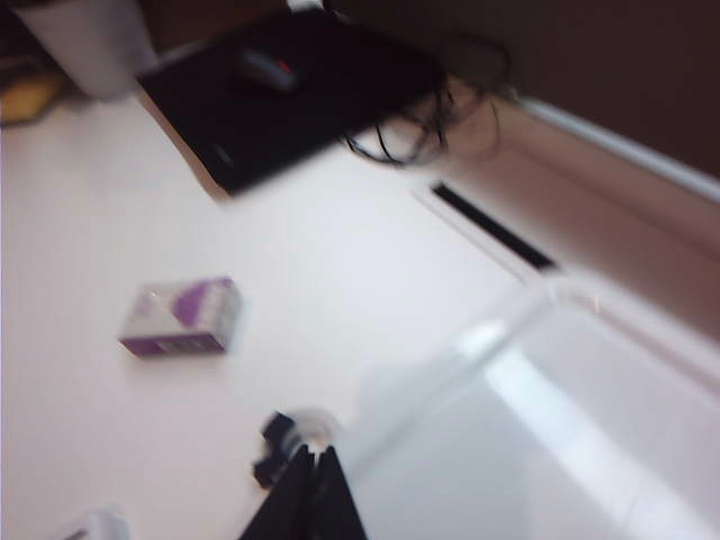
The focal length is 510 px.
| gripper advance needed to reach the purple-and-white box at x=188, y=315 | 23.4 centimeters |
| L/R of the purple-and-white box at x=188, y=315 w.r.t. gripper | left |
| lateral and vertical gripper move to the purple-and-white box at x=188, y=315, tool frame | left: 12.5 centimeters, down: 14.2 centimeters |
